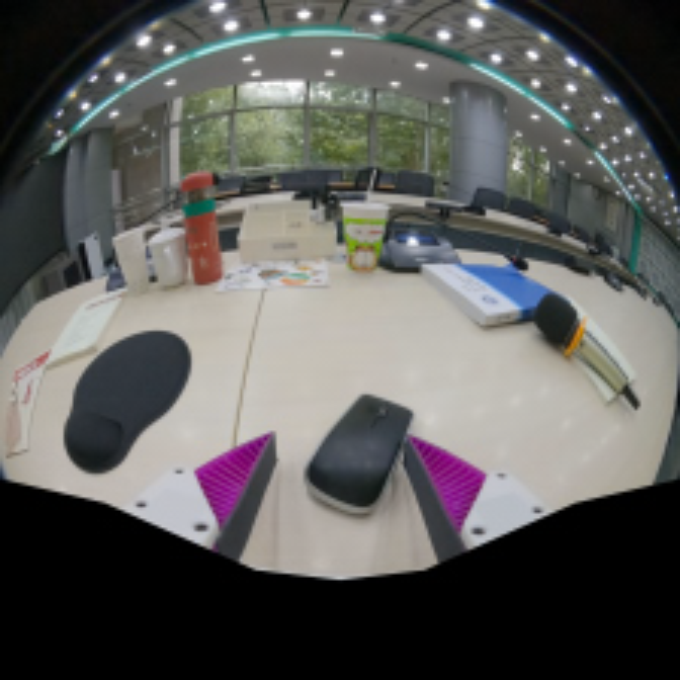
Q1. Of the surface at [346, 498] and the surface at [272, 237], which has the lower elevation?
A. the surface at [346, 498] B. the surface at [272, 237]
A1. A. the surface at [346, 498]

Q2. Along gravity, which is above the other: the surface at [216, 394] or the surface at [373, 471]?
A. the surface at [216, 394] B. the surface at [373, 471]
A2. B. the surface at [373, 471]

